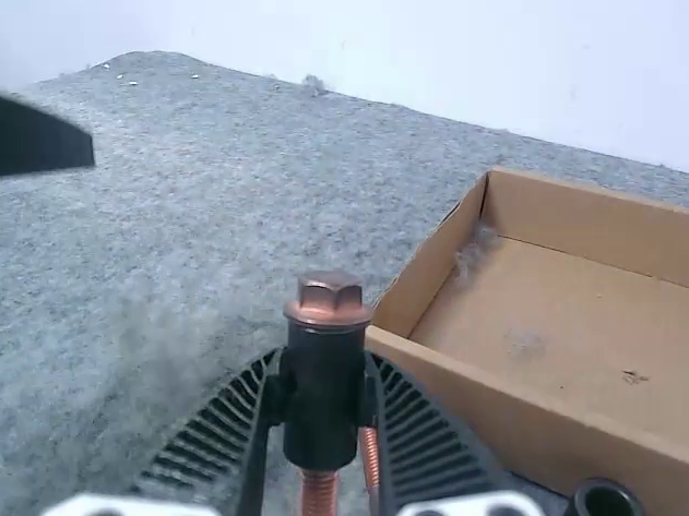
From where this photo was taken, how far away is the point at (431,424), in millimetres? 93 millimetres
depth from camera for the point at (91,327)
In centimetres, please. 24.6 centimetres
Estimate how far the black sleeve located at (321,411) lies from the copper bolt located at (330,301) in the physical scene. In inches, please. 1.1 inches
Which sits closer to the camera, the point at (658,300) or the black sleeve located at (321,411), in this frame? the black sleeve located at (321,411)
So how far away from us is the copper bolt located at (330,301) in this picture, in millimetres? 113 millimetres
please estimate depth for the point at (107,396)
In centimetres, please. 21.3 centimetres
